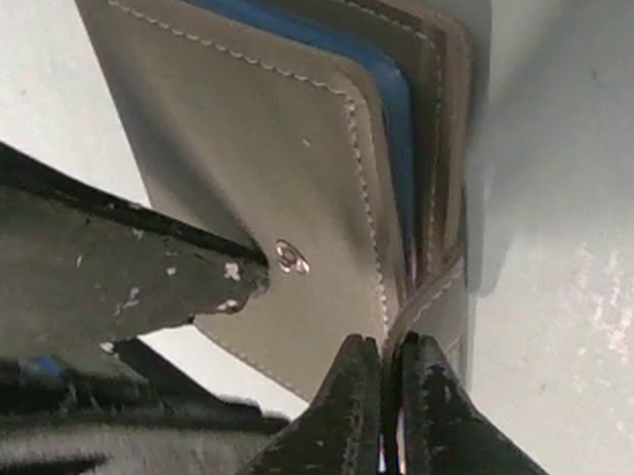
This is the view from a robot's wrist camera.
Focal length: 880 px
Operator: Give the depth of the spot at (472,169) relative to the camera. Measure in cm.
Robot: The camera's distance to the spot at (472,169) comes out to 14.3 centimeters.
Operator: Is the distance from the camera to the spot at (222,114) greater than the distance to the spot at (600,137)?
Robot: Yep
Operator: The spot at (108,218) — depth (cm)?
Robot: In camera coordinates, the spot at (108,218) has a depth of 16.0 centimeters.
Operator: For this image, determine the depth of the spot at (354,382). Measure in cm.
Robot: The z-distance from the camera to the spot at (354,382) is 11.6 centimeters.
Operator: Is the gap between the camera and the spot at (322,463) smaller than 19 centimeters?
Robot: Yep
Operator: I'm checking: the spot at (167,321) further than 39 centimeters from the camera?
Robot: Nope
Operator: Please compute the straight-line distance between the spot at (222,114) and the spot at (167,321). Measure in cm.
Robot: The straight-line distance between the spot at (222,114) and the spot at (167,321) is 5.0 centimeters.
